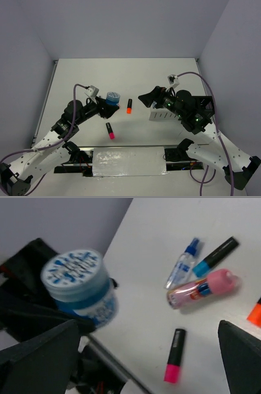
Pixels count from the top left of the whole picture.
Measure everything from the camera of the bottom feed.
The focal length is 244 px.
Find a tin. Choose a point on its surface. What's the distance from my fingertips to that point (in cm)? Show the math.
Where the fingertips would meet: pixel (148, 326), depth ≈ 14.9 cm
Tin: pixel (80, 288), depth ≈ 23.2 cm
Forward = object depth - fingertip depth = 23.2 - 14.9 = 8.3 cm
Right of the fingertips ≈ -6.8 cm
Down from the fingertips ≈ -2.6 cm
Distance = sqrt(forward^2 + right^2 + down^2) = sqrt(8.3^2 + (-6.8)^2 + (-2.6)^2) = 11.0 cm
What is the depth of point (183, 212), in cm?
61.1
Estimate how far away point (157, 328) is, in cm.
53.6
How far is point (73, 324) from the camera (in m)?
0.141
